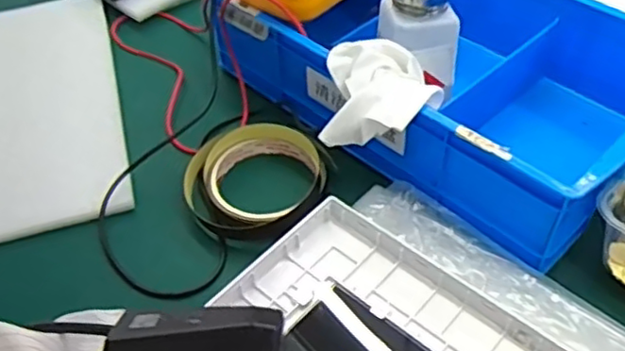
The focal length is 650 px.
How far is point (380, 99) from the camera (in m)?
0.42
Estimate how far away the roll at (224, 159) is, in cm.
48.6
